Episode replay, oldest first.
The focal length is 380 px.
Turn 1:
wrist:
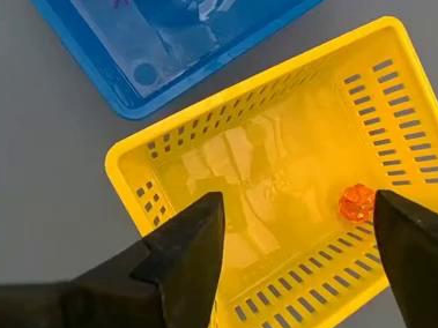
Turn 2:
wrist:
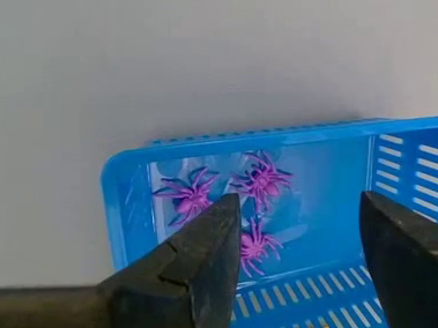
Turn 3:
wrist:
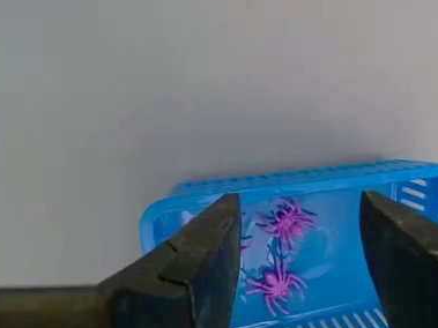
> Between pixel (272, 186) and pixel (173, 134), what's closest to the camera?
pixel (272, 186)
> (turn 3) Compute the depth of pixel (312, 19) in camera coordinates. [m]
0.175 m
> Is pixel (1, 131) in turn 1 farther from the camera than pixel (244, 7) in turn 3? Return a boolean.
true
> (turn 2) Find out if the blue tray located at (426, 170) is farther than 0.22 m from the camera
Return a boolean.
false
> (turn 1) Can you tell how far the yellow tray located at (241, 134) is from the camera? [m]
0.214 m
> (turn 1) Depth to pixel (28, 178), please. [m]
0.196 m
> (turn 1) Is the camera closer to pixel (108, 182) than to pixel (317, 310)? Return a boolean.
false
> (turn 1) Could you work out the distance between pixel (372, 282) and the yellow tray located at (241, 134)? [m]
0.103 m
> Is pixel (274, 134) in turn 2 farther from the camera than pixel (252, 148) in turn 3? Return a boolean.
false
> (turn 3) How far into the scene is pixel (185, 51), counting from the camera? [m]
0.168 m
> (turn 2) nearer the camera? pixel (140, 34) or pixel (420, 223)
pixel (420, 223)
